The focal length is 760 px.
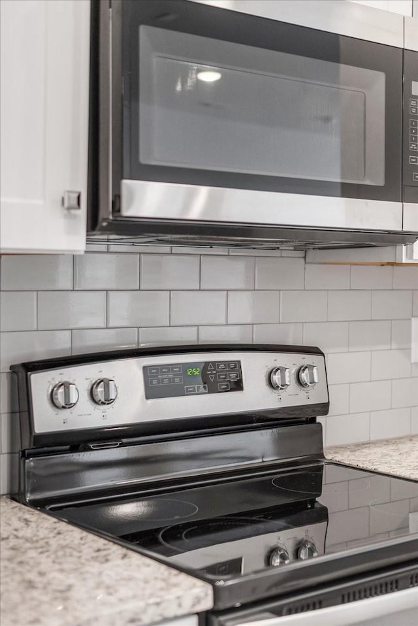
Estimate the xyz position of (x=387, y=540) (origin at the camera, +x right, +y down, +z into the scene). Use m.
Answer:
(0.30, 0.38, 1.29)

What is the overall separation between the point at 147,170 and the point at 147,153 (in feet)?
0.10

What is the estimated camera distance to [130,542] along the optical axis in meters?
1.26

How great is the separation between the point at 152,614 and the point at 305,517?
0.50 m

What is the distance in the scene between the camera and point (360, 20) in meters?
1.50

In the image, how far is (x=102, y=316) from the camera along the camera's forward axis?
163cm

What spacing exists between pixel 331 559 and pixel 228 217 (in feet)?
1.93

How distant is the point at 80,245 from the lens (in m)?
1.27

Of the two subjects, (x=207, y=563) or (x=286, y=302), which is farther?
(x=286, y=302)

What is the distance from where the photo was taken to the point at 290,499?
1548 millimetres

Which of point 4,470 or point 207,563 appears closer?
point 207,563

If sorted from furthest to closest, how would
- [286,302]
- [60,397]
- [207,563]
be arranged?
[286,302] → [60,397] → [207,563]

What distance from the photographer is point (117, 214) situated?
1228 millimetres

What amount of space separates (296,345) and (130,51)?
87 centimetres

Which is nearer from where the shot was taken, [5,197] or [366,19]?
[5,197]

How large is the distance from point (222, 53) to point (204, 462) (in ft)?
2.82

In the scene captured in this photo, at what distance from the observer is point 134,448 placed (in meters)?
1.58

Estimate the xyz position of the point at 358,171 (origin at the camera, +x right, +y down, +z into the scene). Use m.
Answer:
(0.29, -0.28, 1.49)

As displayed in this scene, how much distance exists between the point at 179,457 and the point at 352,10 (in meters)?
0.98

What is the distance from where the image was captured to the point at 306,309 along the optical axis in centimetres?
197

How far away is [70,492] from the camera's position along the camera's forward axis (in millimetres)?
1496

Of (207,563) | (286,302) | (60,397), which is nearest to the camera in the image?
(207,563)

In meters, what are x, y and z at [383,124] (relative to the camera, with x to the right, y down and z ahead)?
(0.35, -0.38, 1.52)
